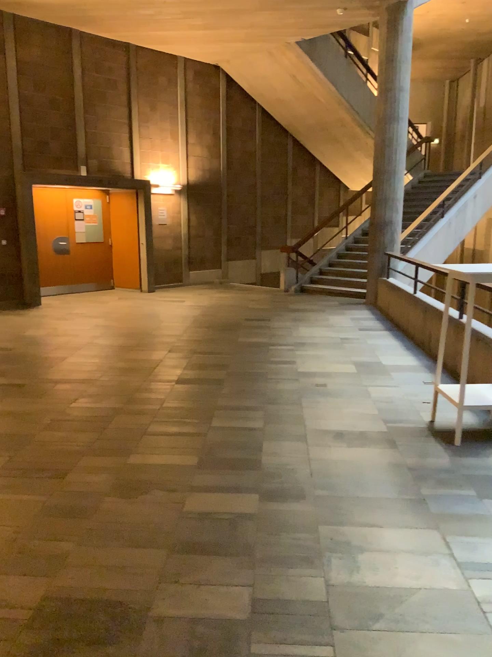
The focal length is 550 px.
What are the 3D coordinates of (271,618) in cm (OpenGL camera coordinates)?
(10, -114, -210)

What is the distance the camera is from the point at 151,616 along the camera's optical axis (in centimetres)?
211

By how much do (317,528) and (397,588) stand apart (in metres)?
0.51

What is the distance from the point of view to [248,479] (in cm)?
319

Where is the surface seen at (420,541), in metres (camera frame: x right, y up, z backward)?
(0.83, -1.04, -2.59)

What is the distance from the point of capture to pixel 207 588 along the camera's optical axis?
226 centimetres

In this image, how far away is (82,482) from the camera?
3.16 m

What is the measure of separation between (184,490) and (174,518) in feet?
0.97

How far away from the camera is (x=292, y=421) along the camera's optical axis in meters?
4.11

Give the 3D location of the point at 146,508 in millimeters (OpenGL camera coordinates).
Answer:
(-521, -983, -2875)

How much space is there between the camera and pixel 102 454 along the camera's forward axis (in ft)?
11.6

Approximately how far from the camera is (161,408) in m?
4.37

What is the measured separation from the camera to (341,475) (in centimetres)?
326

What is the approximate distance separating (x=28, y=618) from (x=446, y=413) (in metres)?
3.17

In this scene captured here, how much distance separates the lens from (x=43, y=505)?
2908 millimetres

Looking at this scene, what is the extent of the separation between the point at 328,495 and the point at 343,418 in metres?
1.20

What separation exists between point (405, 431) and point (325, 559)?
1682 mm
